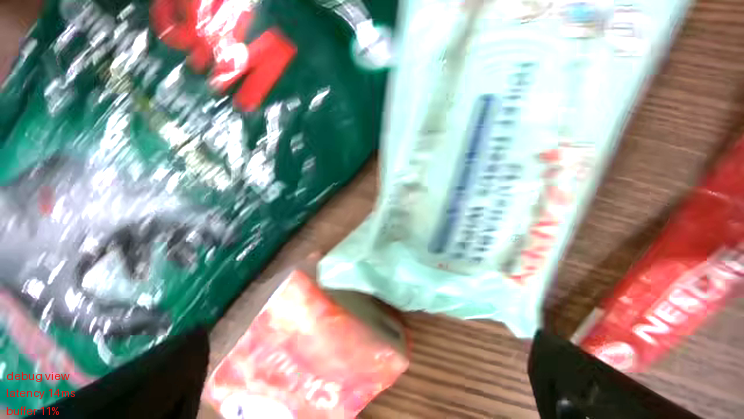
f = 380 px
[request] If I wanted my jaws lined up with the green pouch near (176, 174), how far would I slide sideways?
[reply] Left by 77 mm.
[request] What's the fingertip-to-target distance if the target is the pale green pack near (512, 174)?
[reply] About 63 mm.
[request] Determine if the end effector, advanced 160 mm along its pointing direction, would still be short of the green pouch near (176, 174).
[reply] No.
